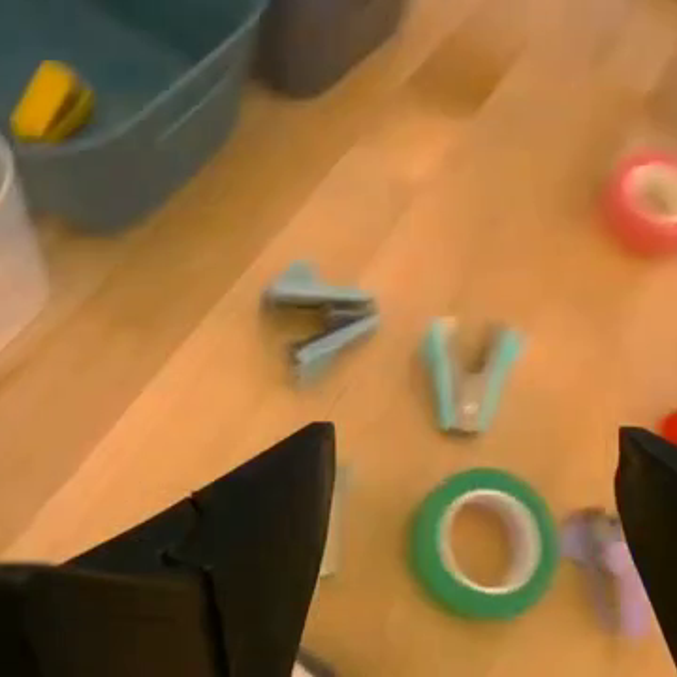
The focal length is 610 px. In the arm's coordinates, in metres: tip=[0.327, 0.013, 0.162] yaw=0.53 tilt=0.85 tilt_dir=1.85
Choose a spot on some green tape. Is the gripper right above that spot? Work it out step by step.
Green tape: pixel (484, 542)
Spot straight below the gripper: (334, 563)
Offset right in the image ≈ 0.068 m
Offset up in the image ≈ 0.011 m
Image right, in the arm's axes = (cos(yaw), sin(yaw)) = (cos(0.53), sin(0.53)) = (0.863, 0.506)
Image up, in the arm's axes = (-sin(yaw), cos(yaw)) = (-0.506, 0.863)
Move = offset right · image right + offset up · image up = 0.068 · (0.863, 0.506) + 0.011 · (-0.506, 0.863) = (0.053, 0.044) m
Target = tip + move = (0.327, 0.013) + (0.053, 0.044) = (0.380, 0.057) m
Distance to move = √(0.053² + 0.044²) = 0.069 m
Lined up (within 0.02 m)? 0.069 ≥ 0.02, so no
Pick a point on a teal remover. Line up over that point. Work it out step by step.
Teal remover: pixel (469, 407)
Spot straight below the gripper: (334, 563)
Offset right in the image ≈ 0.058 m
Offset up in the image ≈ 0.070 m
Image right, in the arm's axes = (cos(yaw), sin(yaw)) = (cos(0.53), sin(0.53)) = (0.863, 0.506)
Image up, in the arm's axes = (-sin(yaw), cos(yaw)) = (-0.506, 0.863)
Move = offset right · image right + offset up · image up = 0.058 · (0.863, 0.506) + 0.070 · (-0.506, 0.863) = (0.015, 0.090) m
Target = tip + move = (0.327, 0.013) + (0.015, 0.090) = (0.342, 0.103) m
Distance to move = √(0.015² + 0.090²) = 0.091 m
Lined up already (within 0.02 m)? 0.091 ≥ 0.02, so no
